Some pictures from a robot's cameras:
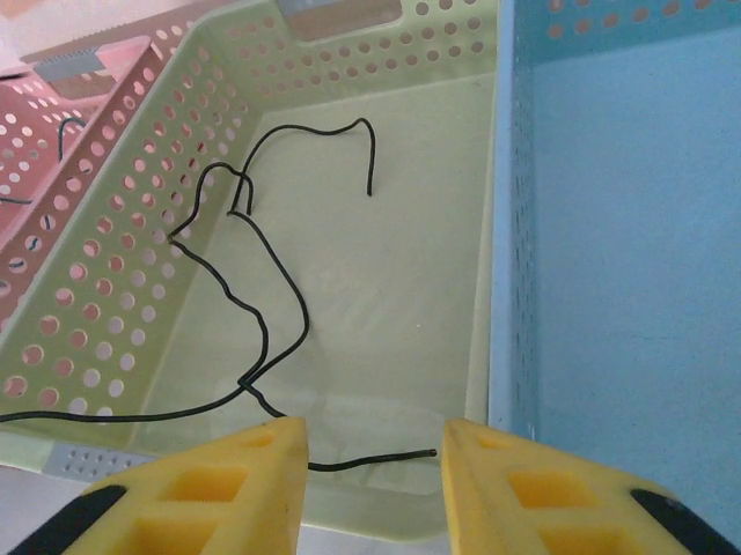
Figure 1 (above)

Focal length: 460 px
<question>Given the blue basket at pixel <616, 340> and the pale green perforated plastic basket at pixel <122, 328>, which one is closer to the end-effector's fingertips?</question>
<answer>The blue basket</answer>
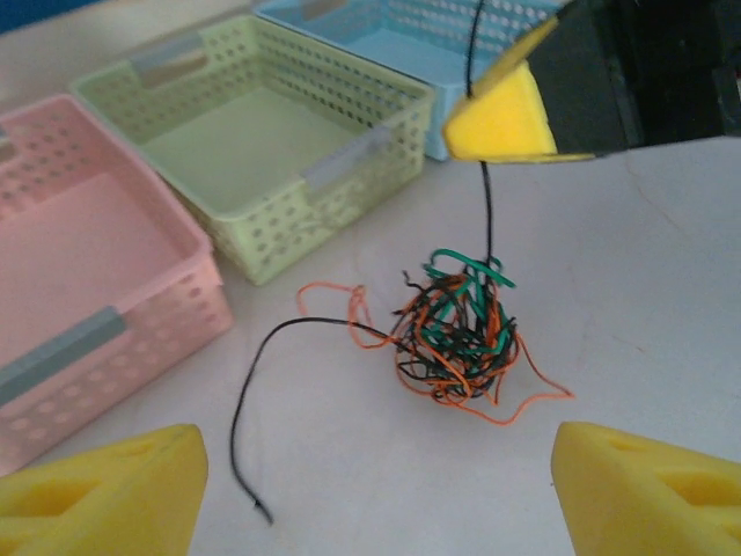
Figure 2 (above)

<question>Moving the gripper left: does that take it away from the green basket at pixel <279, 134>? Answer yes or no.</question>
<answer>No</answer>
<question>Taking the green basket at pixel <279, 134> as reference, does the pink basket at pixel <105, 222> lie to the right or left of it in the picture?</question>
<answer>Left</answer>
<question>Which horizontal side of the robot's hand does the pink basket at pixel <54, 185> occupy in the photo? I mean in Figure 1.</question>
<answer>Left</answer>
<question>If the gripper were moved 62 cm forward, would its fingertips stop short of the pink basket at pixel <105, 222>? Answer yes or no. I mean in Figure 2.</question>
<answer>No</answer>
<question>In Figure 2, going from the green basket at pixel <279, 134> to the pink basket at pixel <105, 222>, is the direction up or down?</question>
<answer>Down</answer>
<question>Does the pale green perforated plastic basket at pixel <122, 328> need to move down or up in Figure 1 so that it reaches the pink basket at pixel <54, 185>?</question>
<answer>Up</answer>
